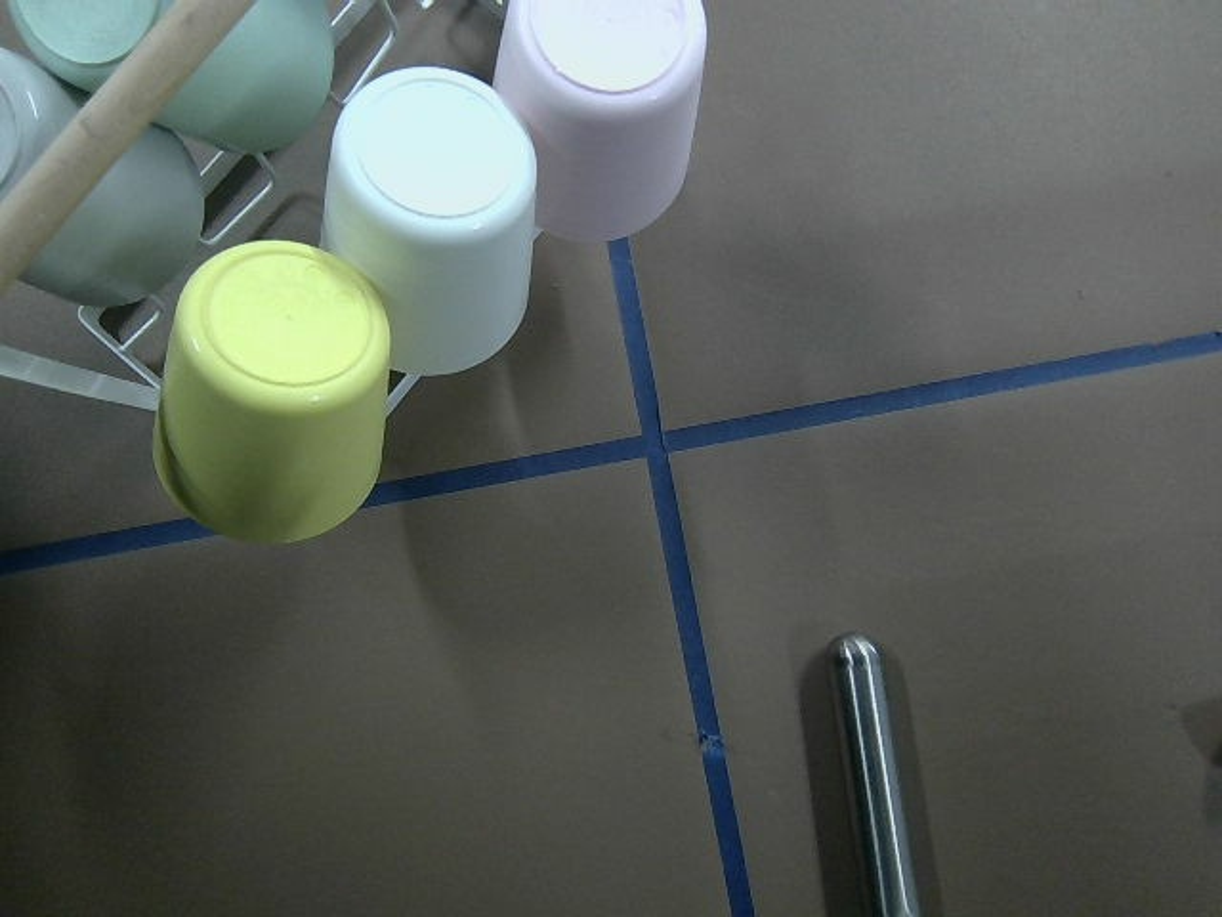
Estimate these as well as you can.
How wide does the cup at pixel [273, 390] measure?
A. 3.8 cm
B. 6.1 cm
Answer: B
